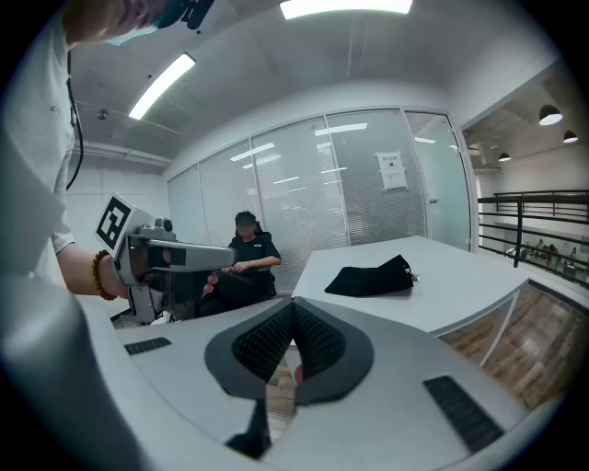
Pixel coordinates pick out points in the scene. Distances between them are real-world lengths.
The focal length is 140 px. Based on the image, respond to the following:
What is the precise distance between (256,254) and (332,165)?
1331mm

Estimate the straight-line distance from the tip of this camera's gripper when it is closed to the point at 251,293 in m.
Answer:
1.05

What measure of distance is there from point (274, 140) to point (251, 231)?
1270 mm

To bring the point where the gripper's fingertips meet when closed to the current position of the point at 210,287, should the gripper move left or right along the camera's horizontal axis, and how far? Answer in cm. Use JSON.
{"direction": "left", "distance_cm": 12.3}

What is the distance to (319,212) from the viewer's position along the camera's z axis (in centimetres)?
166.1

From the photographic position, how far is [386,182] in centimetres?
143.3

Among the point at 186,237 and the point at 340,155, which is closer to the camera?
the point at 340,155

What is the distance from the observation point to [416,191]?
4.459ft

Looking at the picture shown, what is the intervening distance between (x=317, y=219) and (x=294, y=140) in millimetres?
1063

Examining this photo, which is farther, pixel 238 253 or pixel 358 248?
pixel 238 253

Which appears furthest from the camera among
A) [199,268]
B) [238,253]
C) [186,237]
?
[186,237]

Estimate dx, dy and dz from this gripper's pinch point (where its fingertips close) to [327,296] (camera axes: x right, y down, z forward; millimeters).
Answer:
(121, 186, 384)

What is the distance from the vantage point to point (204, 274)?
0.548 ft

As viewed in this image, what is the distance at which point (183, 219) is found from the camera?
216.2 centimetres

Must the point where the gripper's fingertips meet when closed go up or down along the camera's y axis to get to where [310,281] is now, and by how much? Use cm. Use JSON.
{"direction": "down", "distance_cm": 18.1}

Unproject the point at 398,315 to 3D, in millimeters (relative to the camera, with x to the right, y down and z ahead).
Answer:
(284, 229, 303)

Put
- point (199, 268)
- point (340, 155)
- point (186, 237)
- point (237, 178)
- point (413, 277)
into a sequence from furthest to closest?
1. point (186, 237)
2. point (237, 178)
3. point (340, 155)
4. point (413, 277)
5. point (199, 268)

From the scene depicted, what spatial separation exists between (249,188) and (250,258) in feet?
3.35

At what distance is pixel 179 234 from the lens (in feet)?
7.34

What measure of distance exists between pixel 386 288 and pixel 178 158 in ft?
11.54

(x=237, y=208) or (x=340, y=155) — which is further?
(x=237, y=208)

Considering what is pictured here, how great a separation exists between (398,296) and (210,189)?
2.48 metres

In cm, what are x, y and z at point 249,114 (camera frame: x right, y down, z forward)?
(-70.5, -178.3, 165.8)

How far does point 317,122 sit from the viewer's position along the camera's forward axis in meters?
1.50

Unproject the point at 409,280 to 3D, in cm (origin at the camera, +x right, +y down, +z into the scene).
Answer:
(38.1, 16.0, 38.4)

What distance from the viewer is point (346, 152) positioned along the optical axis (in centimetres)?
148.9

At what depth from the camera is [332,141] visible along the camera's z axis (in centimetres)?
150.2
